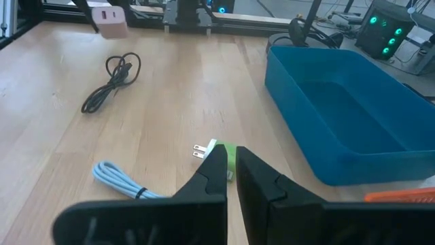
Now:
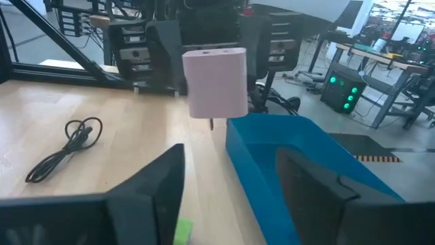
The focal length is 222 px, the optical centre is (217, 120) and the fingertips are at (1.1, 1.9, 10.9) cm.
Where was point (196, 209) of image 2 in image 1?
[241, 139]
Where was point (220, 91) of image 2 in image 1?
out of view
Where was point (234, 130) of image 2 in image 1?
[278, 62]
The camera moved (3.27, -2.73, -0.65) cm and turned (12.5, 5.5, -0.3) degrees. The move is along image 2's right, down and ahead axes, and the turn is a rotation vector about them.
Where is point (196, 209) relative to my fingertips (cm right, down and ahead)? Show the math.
In image 1: (241, 139)
Lens distortion: small
Corrected for the turn = (241, 139) rotated by (-12.5, -5.5, 0.3) degrees = (220, 189)
Disparity in x = 220 - 196 = 24 px
Pixels from centre = 220 - 217 = 3 px
Depth = (focal length * move right - pixels from centre * move ahead) / disparity = (222 * 3.27 - 3 * (-0.65)) / 24 = (725.94 - (-1.95)) / 24 = 727.89 / 24 = 30.3 cm
Right of the camera = (x - centre x) * depth / focal length = (196 - 217) * 30.3 / 222 = -2.9 cm
Down from the camera = (y - centre y) * depth / focal length = (209 - 120) * 30.3 / 222 = 12.1 cm
From the fingertips = (right, down, depth) - fingertips = (-2.9, 12.1, 30.3) - (1.1, 1.9, 10.9) = (-4.0, 10.2, 19.4) cm
Between the fingers? no
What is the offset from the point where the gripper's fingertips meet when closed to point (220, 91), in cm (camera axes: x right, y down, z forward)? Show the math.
In image 1: out of view, so can't triangulate
Estimated depth ~ 14.6 cm
Right of the camera = (x - centre x) * depth / focal length = (220 - 217) * 14.6 / 222 = 0.2 cm
Down from the camera = (y - centre y) * depth / focal length = (91 - 120) * 14.6 / 222 = -1.9 cm
From the fingertips = (right, down, depth) - fingertips = (0.2, -1.9, 14.6) - (1.1, 1.9, 10.9) = (-0.9, -3.8, 3.7) cm
Between the fingers? no
